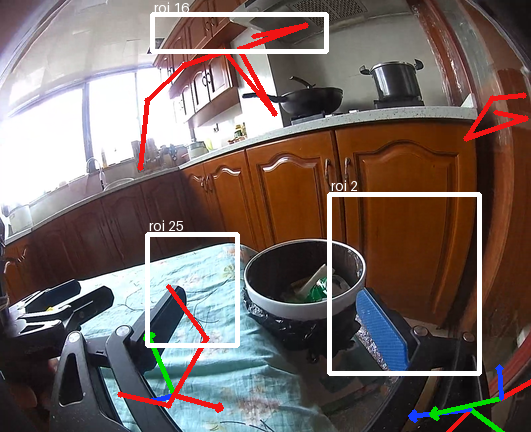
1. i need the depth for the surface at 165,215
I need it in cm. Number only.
152.3
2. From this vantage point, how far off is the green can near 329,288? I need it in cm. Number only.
28.1
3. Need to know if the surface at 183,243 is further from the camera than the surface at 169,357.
yes
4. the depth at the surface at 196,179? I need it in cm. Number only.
137.8
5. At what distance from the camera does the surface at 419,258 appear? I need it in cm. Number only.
53.1
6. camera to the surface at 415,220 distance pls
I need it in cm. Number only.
50.6
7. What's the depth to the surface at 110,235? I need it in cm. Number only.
121.7
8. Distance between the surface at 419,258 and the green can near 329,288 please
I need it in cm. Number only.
47.6
